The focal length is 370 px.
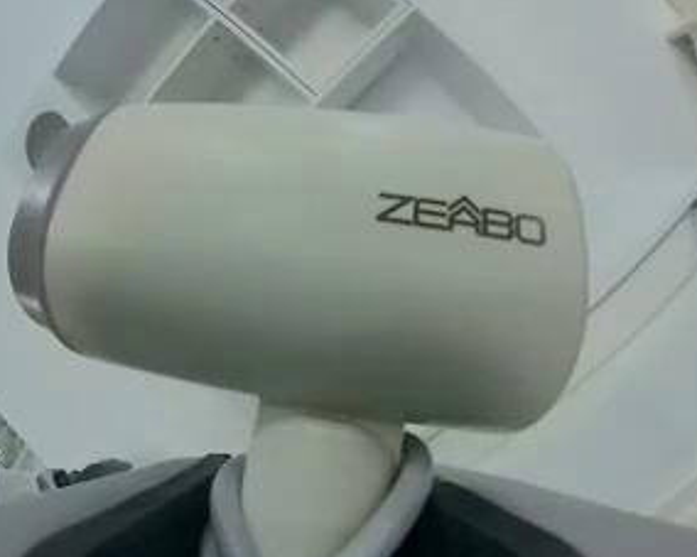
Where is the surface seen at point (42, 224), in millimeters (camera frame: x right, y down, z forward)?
(-71, -13, 70)

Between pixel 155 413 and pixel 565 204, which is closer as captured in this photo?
pixel 565 204

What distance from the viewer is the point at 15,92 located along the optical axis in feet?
3.20

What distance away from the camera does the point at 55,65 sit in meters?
0.73

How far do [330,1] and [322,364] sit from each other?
1.13 metres

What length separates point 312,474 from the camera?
0.08m

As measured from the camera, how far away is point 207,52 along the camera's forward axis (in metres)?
0.78

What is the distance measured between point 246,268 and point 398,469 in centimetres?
6.6

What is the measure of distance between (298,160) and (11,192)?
1636 millimetres

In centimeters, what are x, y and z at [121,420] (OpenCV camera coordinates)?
(-86.4, 56.0, 122.3)

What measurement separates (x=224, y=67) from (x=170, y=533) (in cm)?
108.3

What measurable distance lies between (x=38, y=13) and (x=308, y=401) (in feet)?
5.64

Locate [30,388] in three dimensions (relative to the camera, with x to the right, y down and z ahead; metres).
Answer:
(-1.382, 0.502, 1.256)

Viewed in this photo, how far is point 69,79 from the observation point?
0.80 metres

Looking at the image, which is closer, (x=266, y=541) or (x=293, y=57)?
(x=266, y=541)

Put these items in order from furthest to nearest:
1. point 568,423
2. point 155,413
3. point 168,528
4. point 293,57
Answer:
point 155,413
point 293,57
point 568,423
point 168,528

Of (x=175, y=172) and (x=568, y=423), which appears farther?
(x=568, y=423)

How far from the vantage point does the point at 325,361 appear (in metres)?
0.08

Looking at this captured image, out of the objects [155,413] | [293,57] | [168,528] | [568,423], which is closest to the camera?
[168,528]

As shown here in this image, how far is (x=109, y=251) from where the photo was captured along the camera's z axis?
0.07 meters

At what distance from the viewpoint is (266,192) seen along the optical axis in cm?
7.2

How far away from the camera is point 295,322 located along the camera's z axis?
0.07 m

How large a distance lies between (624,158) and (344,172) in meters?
1.05
